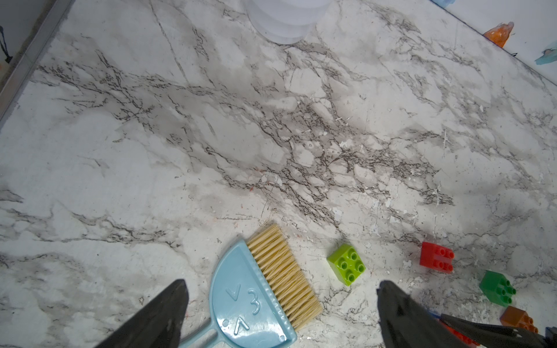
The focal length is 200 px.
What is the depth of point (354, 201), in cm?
26.5
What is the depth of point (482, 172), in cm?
33.1
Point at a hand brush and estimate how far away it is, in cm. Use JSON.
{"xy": [264, 301], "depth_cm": 21.6}
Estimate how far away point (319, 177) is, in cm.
25.7
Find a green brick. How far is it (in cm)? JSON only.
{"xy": [345, 261], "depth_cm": 22.8}
